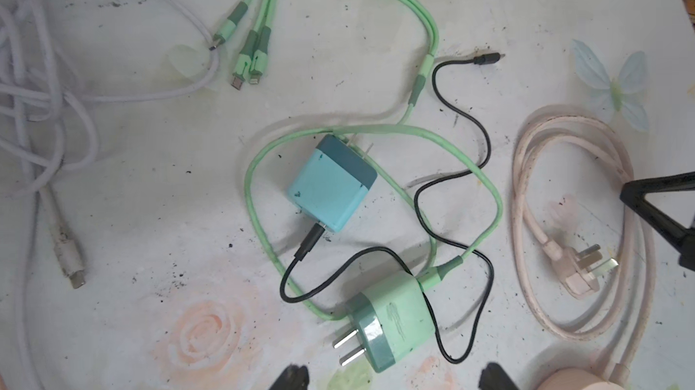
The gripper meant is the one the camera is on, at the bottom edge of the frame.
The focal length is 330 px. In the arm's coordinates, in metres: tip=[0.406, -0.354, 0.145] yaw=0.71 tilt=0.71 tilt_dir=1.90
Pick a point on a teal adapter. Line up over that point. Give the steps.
Teal adapter: at (333, 185)
Where the gripper would land: (330, 320)
Offset right in the image ≈ -0.004 m
Offset up in the image ≈ 0.078 m
Image right, in the arm's axes = (cos(yaw), sin(yaw)) = (cos(0.71), sin(0.71)) = (0.758, 0.652)
Image up, in the arm's axes = (-sin(yaw), cos(yaw)) = (-0.652, 0.758)
Move = offset right * image right + offset up * image up = -0.004 * (0.758, 0.652) + 0.078 * (-0.652, 0.758) = (-0.054, 0.057) m
New position = tip + move = (0.406, -0.354) + (-0.054, 0.057) = (0.352, -0.297) m
Length of the move = sqrt((-0.054)^2 + 0.057^2) = 0.079 m
Lined up before moving (within 0.02 m)? 0.079 >= 0.02, so no
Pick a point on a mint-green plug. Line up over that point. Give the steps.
Mint-green plug: at (388, 316)
Where the gripper would land: (330, 320)
Offset right in the image ≈ 0.030 m
Offset up in the image ≈ 0.004 m
Image right, in the arm's axes = (cos(yaw), sin(yaw)) = (cos(0.71), sin(0.71)) = (0.758, 0.652)
Image up, in the arm's axes = (-sin(yaw), cos(yaw)) = (-0.652, 0.758)
Move = offset right * image right + offset up * image up = 0.030 * (0.758, 0.652) + 0.004 * (-0.652, 0.758) = (0.020, 0.023) m
New position = tip + move = (0.406, -0.354) + (0.020, 0.023) = (0.426, -0.331) m
Length of the move = sqrt(0.020^2 + 0.023^2) = 0.030 m
Lined up before moving (within 0.02 m)? 0.030 >= 0.02, so no
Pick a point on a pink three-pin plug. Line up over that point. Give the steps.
Pink three-pin plug: at (581, 270)
Where the gripper would land: (330, 320)
Offset right in the image ≈ 0.185 m
Offset up in the image ≈ 0.028 m
Image right, in the arm's axes = (cos(yaw), sin(yaw)) = (cos(0.71), sin(0.71)) = (0.758, 0.652)
Image up, in the arm's axes = (-sin(yaw), cos(yaw)) = (-0.652, 0.758)
Move = offset right * image right + offset up * image up = 0.185 * (0.758, 0.652) + 0.028 * (-0.652, 0.758) = (0.122, 0.142) m
New position = tip + move = (0.406, -0.354) + (0.122, 0.142) = (0.528, -0.212) m
Length of the move = sqrt(0.122^2 + 0.142^2) = 0.187 m
Lined up before moving (within 0.02 m)? 0.187 >= 0.02, so no
